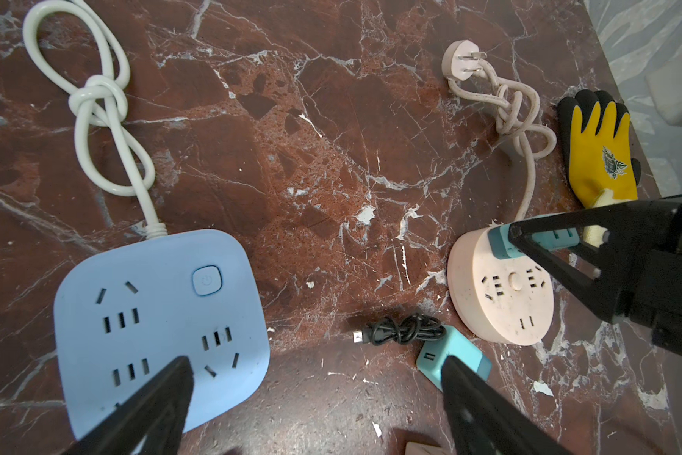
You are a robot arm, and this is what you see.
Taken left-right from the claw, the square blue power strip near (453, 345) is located 0.11 m right.
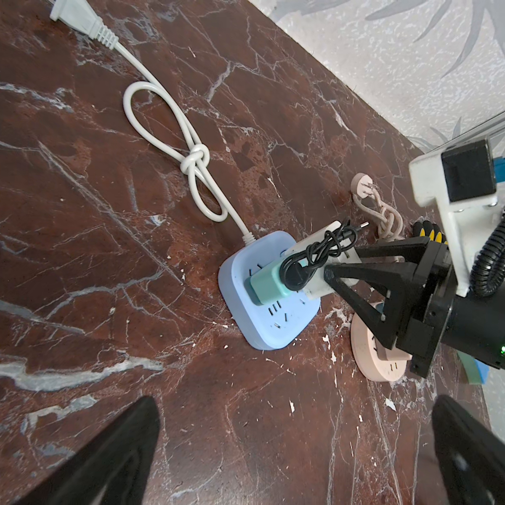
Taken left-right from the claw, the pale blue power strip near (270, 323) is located 0.02 m left.
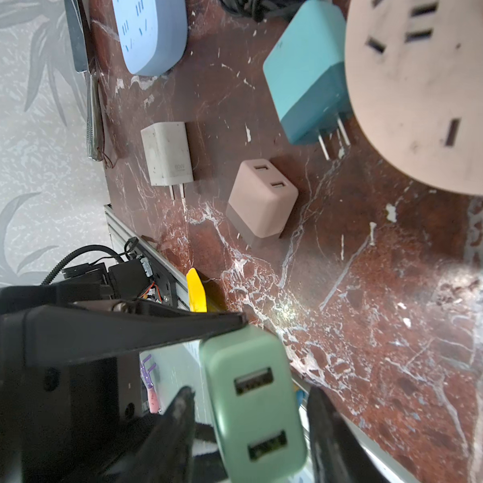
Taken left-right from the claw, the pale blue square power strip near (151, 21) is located 0.08 m left.
